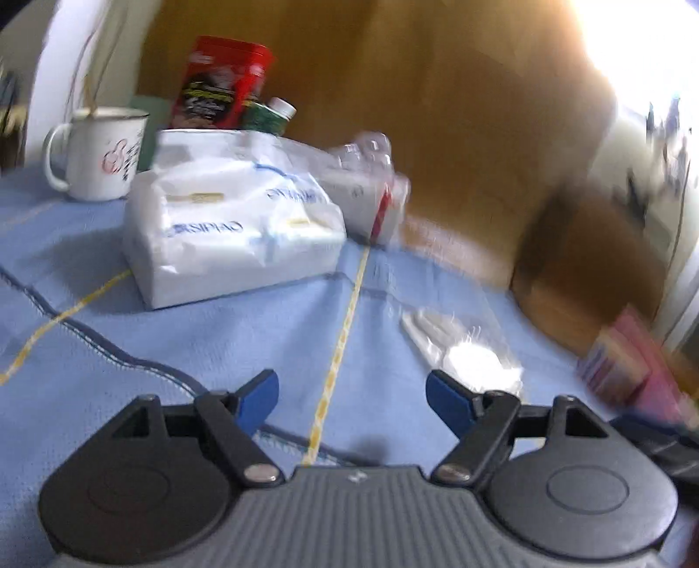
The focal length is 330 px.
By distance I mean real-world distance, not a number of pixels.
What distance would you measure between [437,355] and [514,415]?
0.478ft

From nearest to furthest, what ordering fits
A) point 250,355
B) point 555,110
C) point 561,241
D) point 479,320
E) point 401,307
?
point 250,355 < point 401,307 < point 479,320 < point 555,110 < point 561,241

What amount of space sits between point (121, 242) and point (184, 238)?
0.085 m

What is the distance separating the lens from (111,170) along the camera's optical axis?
0.704 feet

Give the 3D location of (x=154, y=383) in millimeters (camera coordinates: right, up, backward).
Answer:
(-92, -40, -120)

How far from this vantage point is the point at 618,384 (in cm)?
25.7

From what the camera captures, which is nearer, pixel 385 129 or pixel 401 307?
pixel 401 307

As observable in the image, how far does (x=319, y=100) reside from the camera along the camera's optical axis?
0.395m

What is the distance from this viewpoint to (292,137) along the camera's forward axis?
422 mm

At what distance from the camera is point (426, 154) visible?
1.399 ft

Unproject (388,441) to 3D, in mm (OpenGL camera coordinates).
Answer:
(14, -74, -152)

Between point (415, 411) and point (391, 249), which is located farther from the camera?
point (391, 249)

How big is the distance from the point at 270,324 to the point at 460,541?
166mm

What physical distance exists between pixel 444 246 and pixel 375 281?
0.688ft

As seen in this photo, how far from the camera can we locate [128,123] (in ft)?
0.668

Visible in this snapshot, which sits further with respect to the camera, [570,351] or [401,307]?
[570,351]

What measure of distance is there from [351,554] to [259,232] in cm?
18.4

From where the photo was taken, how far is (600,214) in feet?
1.355

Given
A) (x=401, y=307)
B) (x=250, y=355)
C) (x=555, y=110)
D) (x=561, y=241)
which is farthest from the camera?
(x=561, y=241)

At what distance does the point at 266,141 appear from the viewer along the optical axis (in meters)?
0.200

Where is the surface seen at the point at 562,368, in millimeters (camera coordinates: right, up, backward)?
(233, -84, -309)

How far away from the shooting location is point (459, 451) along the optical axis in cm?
6.4

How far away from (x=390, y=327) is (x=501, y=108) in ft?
1.229
